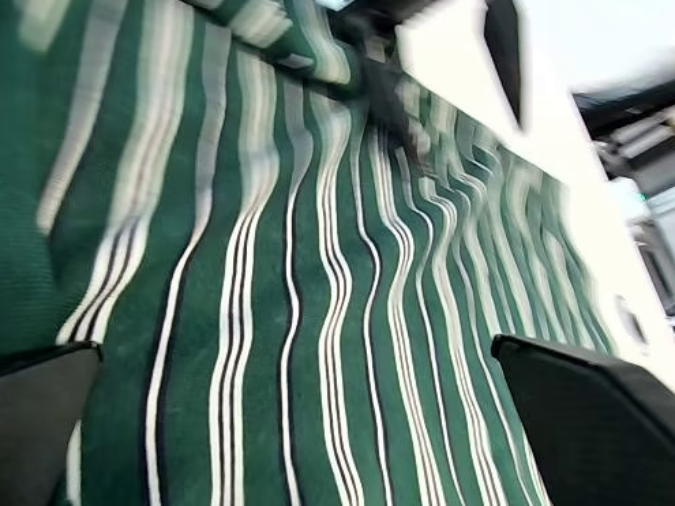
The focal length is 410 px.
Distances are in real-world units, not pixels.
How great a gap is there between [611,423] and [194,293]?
0.098 m

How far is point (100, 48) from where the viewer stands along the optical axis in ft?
0.429

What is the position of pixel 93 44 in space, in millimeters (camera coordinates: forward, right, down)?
(130, -75, -63)

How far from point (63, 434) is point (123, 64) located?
0.112 m

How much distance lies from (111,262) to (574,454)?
0.359 ft

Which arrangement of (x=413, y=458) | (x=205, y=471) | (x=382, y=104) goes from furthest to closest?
(x=382, y=104), (x=413, y=458), (x=205, y=471)

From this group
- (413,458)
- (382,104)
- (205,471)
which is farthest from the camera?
(382,104)

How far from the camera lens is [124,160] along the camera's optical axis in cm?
12.1

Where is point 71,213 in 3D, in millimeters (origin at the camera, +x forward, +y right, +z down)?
(104, -68, -10)

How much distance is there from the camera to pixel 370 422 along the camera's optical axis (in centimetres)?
13.8

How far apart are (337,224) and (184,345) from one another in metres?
0.083

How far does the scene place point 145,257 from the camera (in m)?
0.110

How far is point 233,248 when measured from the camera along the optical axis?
130 millimetres

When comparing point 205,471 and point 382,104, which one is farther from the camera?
point 382,104

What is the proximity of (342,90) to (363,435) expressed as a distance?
155mm

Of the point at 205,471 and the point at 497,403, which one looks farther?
the point at 497,403

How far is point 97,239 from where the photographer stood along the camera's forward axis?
0.345ft

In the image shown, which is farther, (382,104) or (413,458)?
(382,104)

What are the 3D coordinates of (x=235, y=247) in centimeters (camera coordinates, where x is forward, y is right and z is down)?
(13.1, -3.3, -0.2)

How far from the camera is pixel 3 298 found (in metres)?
0.083

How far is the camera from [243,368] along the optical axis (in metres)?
0.115

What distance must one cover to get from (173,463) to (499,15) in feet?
0.691

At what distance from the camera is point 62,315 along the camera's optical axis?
91mm
